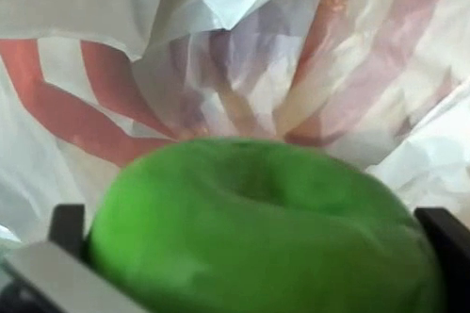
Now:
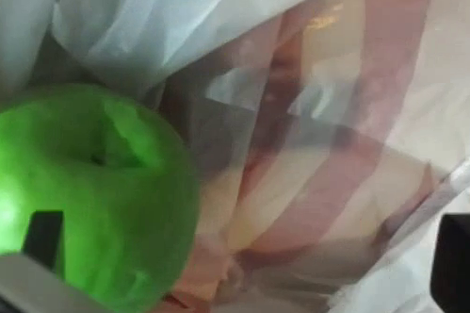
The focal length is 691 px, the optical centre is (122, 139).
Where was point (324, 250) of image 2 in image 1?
[356, 136]
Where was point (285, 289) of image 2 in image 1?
hidden
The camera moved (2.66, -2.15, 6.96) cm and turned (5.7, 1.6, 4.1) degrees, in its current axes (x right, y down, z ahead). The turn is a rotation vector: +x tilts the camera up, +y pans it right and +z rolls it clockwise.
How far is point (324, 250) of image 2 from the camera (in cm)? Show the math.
Match in image 1: (356, 136)
Lens distortion: small
Without the rotation = (356, 136) rotated by (-5.7, -1.6, -4.1) degrees = (337, 189)
Disparity in y = 189 - 250 = -61 px
Pixels from centre = 189 - 139 = 50 px
Depth = (focal length * move down - pixels from centre * move ahead) / disparity = (691 * (-2.15) - 50 * 6.96) / (-61) = (-1485.65 - 348) / (-61) = -1833.65 / (-61) = 30.1 cm
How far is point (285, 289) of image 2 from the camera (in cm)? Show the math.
Match in image 1: hidden, so can't triangulate
Depth: about 30.7 cm
